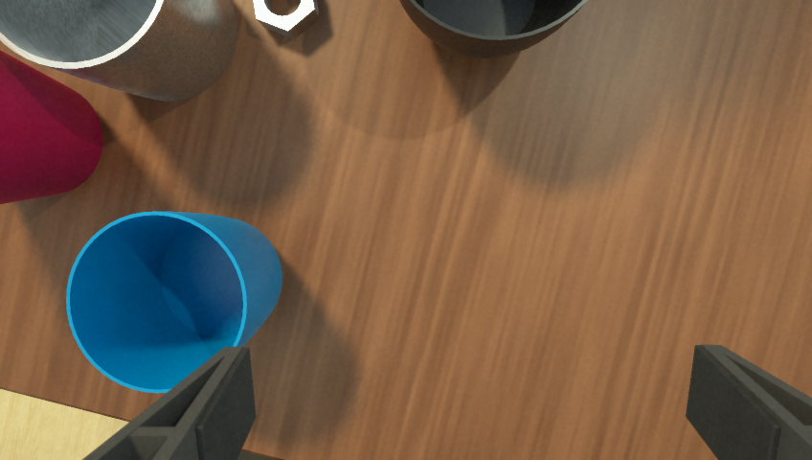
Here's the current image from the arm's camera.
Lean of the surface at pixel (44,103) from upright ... 7°
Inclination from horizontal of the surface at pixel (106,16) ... 0°
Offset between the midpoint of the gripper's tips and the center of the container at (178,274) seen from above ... 4.0 in
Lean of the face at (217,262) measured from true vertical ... 90°
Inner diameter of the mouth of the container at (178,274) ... 2.4 in
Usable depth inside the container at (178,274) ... 2.5 in
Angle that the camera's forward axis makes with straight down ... 3°
